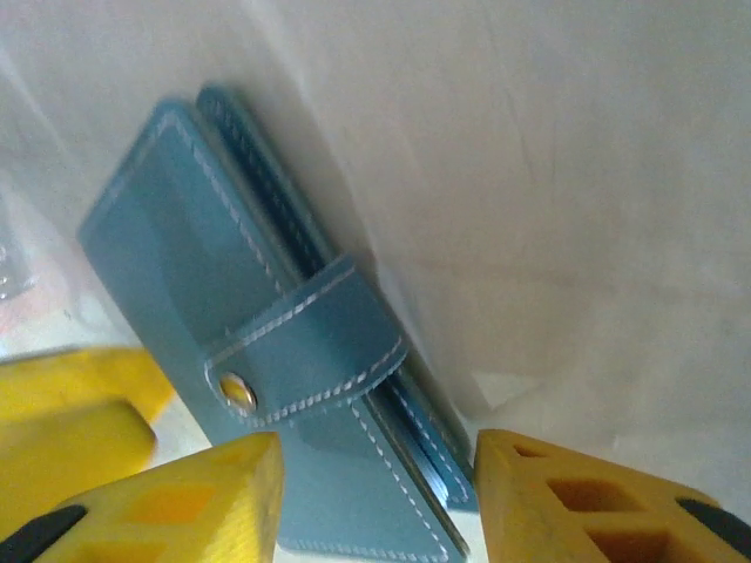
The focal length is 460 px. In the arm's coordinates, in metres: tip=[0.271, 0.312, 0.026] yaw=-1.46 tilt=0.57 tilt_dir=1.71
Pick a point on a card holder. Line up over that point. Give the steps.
Card holder: at (204, 243)
Spot straight below the gripper: (377, 456)
Gap right in the picture ≈ -0.033 m
Gap up in the picture ≈ 0.042 m
Picture right, in the arm's axes = (cos(yaw), sin(yaw)) = (cos(-1.46), sin(-1.46)) = (0.111, -0.994)
Picture up, in the arm's axes = (-sin(yaw), cos(yaw)) = (0.994, 0.111)
Move = gap right × picture right + gap up × picture up = -0.033 × (0.111, -0.994) + 0.042 × (0.994, 0.111) = (0.038, 0.037) m
Goal = tip + move = (0.271, 0.312) + (0.038, 0.037) = (0.309, 0.349) m
Length of the move = √(0.038² + 0.037²) = 0.053 m
Lined up before moving (within 0.02 m)? 0.053 ≥ 0.02, so no
